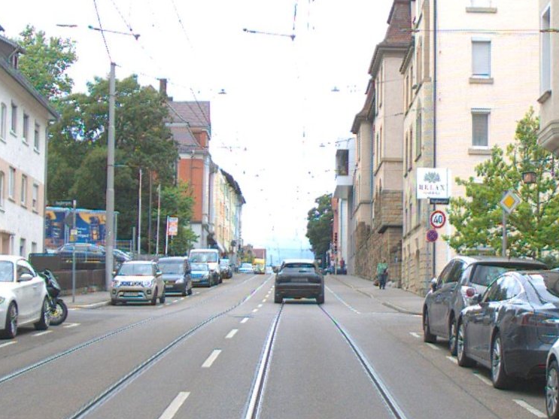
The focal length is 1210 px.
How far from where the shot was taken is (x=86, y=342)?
20.7m

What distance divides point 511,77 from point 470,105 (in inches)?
92.5

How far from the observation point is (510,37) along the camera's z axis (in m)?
57.6

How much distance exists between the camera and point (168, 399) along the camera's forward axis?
42.0 feet

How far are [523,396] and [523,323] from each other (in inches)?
34.8

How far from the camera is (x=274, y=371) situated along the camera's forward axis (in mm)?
15980

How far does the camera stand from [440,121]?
188ft

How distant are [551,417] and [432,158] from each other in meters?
45.5

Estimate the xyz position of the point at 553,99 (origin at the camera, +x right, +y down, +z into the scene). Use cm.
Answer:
(616, -235, 2720)

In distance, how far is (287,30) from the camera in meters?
23.9

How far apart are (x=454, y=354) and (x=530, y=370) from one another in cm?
574

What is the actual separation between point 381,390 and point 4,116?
43.4 metres

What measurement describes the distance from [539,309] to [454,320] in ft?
19.8

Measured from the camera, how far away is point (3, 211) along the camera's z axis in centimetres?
5396

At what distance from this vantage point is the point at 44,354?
1822 cm

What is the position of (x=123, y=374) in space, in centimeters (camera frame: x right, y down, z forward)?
(-194, 197, 1520)

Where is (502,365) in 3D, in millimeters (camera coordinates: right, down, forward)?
(2774, 1851, 14966)

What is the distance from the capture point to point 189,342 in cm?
2098
